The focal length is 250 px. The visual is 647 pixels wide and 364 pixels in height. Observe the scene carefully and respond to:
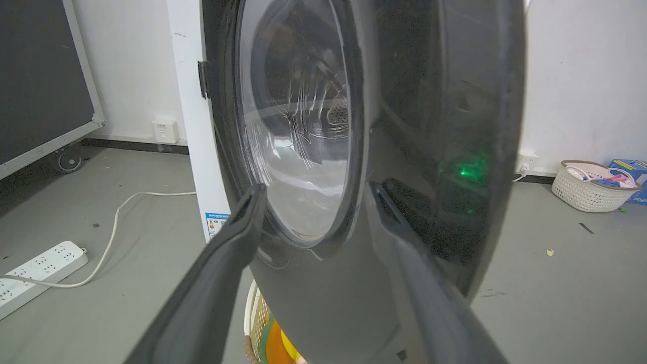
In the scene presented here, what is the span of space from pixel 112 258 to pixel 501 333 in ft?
3.314

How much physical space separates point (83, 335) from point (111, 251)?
0.788ft

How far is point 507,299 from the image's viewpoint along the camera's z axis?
64.9cm

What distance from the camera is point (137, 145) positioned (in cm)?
114.7

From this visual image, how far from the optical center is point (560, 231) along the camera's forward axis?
0.906 m

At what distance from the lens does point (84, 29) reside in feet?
2.890

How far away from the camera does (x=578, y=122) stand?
3.436 ft

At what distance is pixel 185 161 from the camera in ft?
3.639

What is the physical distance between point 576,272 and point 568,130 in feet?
2.277

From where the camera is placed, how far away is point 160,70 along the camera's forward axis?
3.170ft

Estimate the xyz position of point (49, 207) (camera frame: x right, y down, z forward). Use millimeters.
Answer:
(-908, 104, 787)

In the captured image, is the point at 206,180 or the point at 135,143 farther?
the point at 135,143

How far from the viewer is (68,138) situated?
0.880m

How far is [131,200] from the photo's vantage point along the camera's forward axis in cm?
85.6

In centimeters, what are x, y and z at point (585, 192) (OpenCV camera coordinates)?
(116.7, 6.9, 101.1)

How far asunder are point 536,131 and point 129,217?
166.7 centimetres

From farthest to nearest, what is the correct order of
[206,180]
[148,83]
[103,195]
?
[148,83] → [103,195] → [206,180]

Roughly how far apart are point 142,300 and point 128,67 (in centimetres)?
90.3

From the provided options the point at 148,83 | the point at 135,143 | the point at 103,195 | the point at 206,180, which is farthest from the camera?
the point at 135,143

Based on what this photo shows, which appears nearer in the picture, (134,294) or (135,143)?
(134,294)

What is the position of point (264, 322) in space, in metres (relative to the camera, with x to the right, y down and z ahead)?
(-0.105, 0.277, 0.461)

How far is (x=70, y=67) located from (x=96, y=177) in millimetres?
412

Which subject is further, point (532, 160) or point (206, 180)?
point (532, 160)
